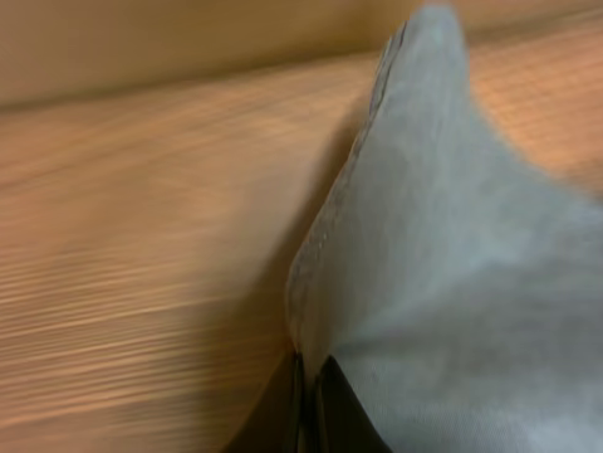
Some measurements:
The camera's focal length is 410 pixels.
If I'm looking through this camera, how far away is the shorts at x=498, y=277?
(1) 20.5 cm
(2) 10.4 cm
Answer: 1
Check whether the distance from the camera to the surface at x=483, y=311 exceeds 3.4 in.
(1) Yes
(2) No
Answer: 1
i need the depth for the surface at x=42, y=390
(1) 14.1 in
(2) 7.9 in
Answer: 2
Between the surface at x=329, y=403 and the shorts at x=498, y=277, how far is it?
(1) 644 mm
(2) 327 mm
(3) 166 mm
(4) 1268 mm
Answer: 3
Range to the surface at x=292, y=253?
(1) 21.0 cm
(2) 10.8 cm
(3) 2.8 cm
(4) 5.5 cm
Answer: 1
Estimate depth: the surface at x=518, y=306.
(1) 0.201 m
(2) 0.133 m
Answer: 1
